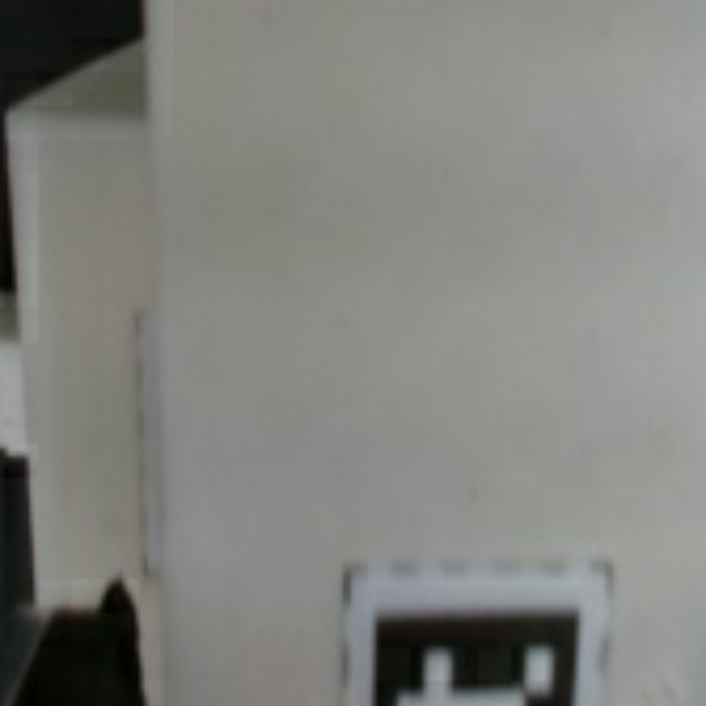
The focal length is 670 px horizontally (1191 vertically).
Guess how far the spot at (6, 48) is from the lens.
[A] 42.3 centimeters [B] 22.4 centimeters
[B]
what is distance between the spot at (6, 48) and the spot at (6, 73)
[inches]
0.2 inches
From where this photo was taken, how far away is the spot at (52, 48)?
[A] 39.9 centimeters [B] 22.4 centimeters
[B]
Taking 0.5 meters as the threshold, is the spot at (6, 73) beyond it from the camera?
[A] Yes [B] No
[B]
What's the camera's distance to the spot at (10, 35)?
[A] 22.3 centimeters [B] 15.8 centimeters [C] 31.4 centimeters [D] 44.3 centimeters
[A]
